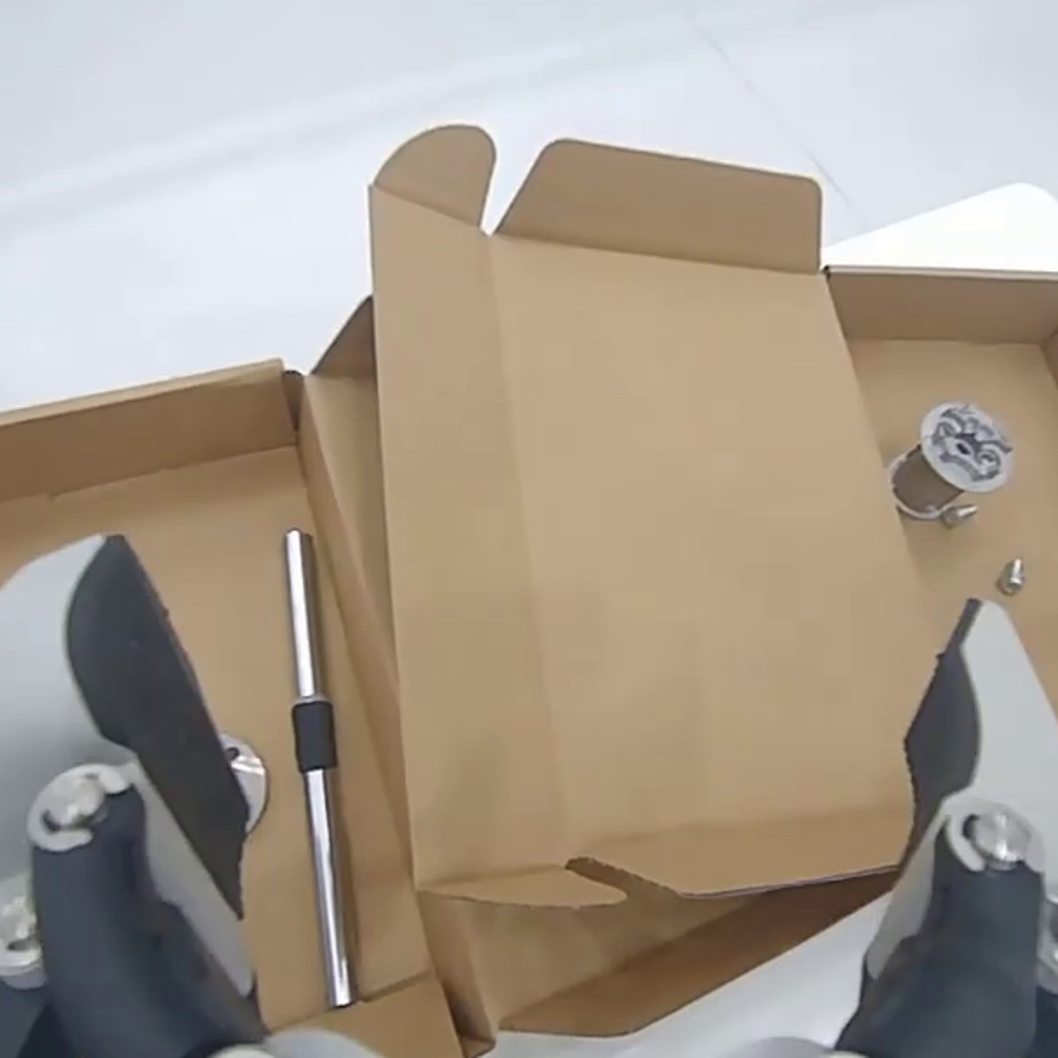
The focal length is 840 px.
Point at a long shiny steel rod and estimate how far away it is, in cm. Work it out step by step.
Pixel: (312, 714)
Edge pixels: (299, 531), (335, 1008)
Apparent size = √((335 − 299)² + (1008 − 531)²) = 478 px
Real size ≈ 23.2 cm
Distance from the camera = focal length × real size ÷ apparent size = 840 × 23.2 ÷ 478 = 40.8 cm
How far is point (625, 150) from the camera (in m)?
0.410
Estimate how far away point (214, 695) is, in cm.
41.7
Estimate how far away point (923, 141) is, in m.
1.467
